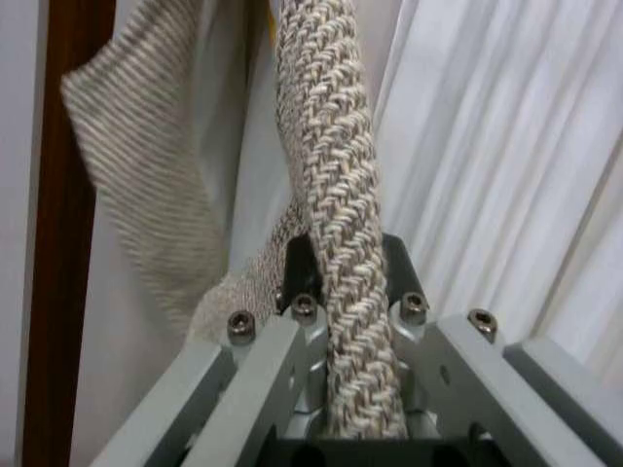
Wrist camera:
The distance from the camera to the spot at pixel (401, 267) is 111 millimetres.
